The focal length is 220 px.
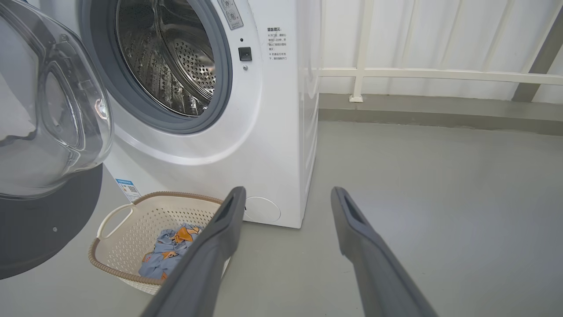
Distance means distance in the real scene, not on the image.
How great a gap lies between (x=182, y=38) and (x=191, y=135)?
0.301 metres

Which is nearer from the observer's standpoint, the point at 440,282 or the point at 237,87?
the point at 237,87

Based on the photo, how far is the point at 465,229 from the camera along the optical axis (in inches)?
21.97

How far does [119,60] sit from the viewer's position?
465mm

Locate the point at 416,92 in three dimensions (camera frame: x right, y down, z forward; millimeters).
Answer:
(738, -353, 1169)

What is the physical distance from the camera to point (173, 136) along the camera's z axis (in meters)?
0.504

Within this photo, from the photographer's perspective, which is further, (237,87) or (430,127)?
(430,127)

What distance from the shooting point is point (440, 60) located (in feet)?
3.313

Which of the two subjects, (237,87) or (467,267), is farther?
(467,267)

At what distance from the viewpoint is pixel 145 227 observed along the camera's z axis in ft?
1.823

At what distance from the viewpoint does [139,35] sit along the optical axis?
19.57 inches

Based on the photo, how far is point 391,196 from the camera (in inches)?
26.56

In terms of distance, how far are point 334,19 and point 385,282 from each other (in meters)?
1.199

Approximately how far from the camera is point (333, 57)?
110.8 cm

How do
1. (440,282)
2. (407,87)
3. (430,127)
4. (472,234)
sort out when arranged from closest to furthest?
(440,282) < (472,234) < (430,127) < (407,87)

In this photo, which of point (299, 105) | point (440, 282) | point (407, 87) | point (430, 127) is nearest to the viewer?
point (299, 105)

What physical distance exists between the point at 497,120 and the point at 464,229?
723 millimetres

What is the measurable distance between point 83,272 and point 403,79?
4.917 feet

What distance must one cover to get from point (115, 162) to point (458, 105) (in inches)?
56.68

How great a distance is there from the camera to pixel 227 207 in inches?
3.47

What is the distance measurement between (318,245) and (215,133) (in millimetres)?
371

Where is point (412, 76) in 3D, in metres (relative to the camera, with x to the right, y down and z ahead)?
(0.640, -0.394, 1.047)

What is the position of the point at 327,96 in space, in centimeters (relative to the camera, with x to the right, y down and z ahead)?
(26.2, -34.4, 122.6)
